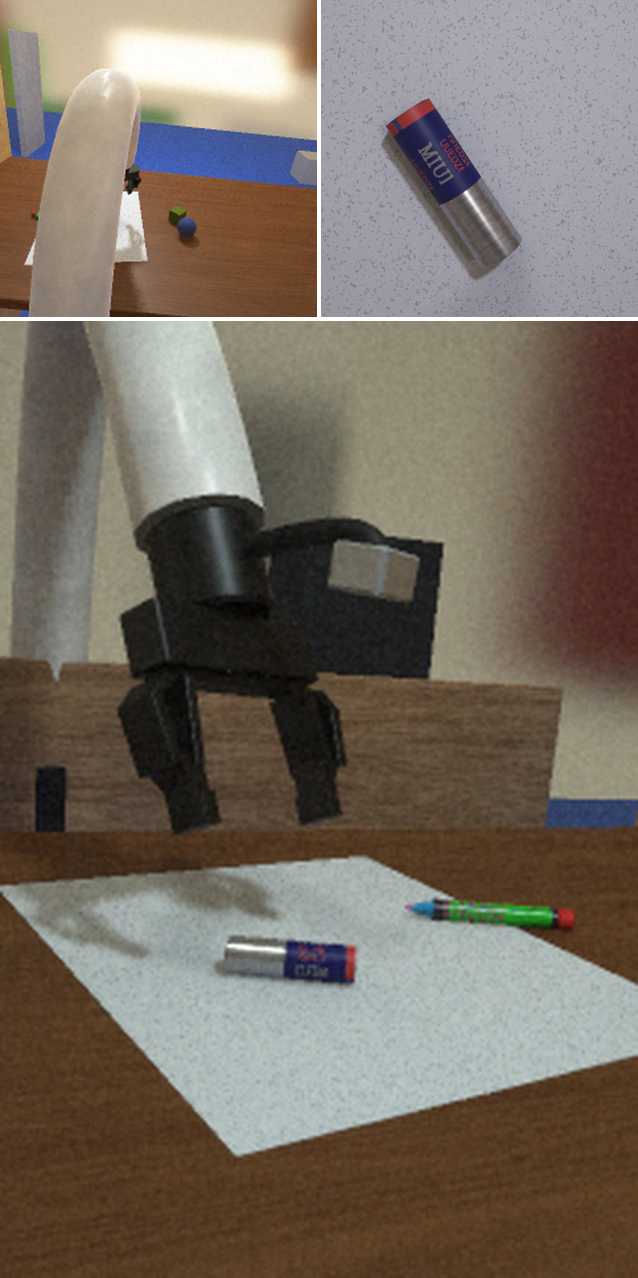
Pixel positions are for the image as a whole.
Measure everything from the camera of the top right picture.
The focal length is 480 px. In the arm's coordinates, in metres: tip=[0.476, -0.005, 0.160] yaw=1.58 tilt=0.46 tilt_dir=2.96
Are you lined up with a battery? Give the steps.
Battery: pixel (455, 183)
Going straight down, the gripper lands at: (459, 235)
Gap right in the picture ≈ -0.003 m
Gap up in the picture ≈ 0.025 m
Picture right, in the arm's axes = (cos(yaw), sin(yaw)) = (cos(1.58), sin(1.58)) = (-0.009, 1.000)
Picture up, in the arm's axes = (-sin(yaw), cos(yaw)) = (-1.000, -0.009)
Move = gap right * picture right + gap up * picture up = -0.003 * (-0.009, 1.000) + 0.025 * (-1.000, -0.009) = (-0.025, -0.003) m
Goal = tip + move = (0.476, -0.005) + (-0.025, -0.003) = (0.451, -0.008) m
Distance to move = sqrt((-0.025)^2 + (-0.003)^2) = 0.025 m
Lined up (within 0.02 m)? 0.025 >= 0.02, so no
